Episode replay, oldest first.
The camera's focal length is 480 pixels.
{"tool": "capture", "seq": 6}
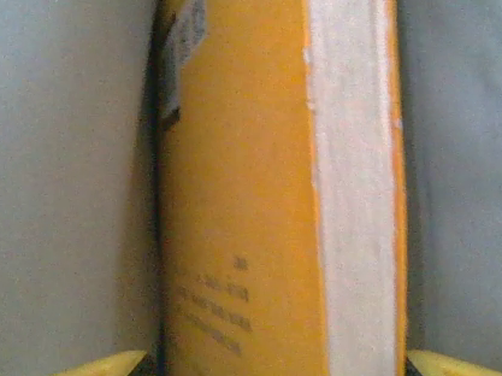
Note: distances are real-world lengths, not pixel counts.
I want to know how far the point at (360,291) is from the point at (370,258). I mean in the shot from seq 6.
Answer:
A straight line from the point at (360,291) to the point at (370,258) would be 0.2 in long.
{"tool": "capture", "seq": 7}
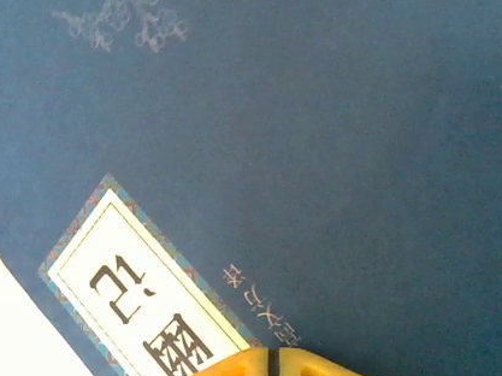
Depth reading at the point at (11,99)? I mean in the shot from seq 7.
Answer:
In camera coordinates, the point at (11,99) has a depth of 4.8 in.
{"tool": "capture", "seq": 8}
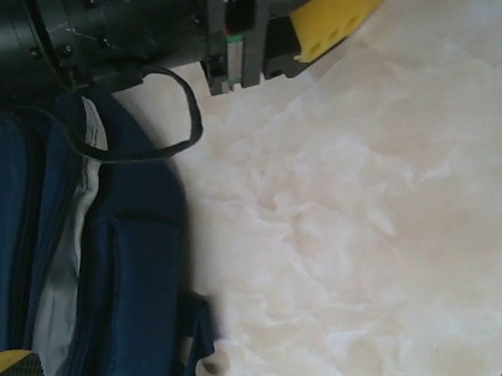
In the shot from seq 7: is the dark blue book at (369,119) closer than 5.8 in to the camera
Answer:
Yes
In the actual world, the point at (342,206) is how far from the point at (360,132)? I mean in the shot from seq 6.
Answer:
Taking depth into account, the point at (342,206) and the point at (360,132) are 0.5 in apart.
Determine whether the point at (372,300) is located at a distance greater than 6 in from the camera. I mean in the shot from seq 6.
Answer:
No
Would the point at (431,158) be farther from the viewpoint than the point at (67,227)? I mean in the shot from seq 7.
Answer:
No
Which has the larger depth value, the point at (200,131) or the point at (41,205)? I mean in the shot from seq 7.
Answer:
As for the point at (200,131) and the point at (41,205), the farther away is the point at (41,205).
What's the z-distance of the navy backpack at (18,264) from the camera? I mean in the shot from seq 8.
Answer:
The z-distance from the camera to the navy backpack at (18,264) is 12.0 in.
